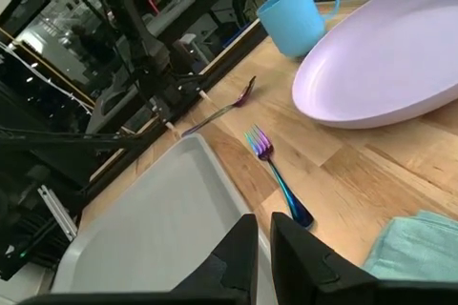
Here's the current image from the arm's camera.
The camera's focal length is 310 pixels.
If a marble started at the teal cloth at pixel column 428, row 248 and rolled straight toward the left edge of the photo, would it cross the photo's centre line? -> Yes.
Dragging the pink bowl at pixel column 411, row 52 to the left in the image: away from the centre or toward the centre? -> Toward the centre.
